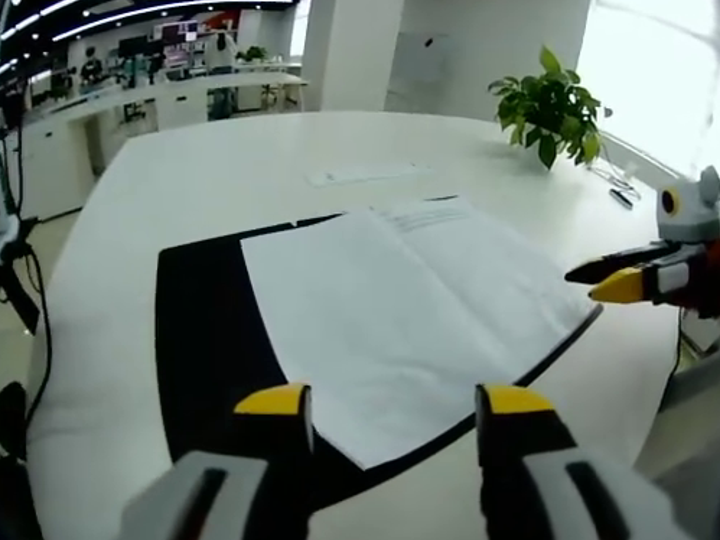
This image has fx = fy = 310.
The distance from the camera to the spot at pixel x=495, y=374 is 0.233 m.
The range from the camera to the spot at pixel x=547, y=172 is 0.778 m.
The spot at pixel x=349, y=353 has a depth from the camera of 0.251 m.
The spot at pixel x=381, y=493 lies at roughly 0.165 m from the camera.
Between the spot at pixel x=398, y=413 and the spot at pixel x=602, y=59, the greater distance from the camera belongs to the spot at pixel x=602, y=59.
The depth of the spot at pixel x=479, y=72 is 2.326 m.
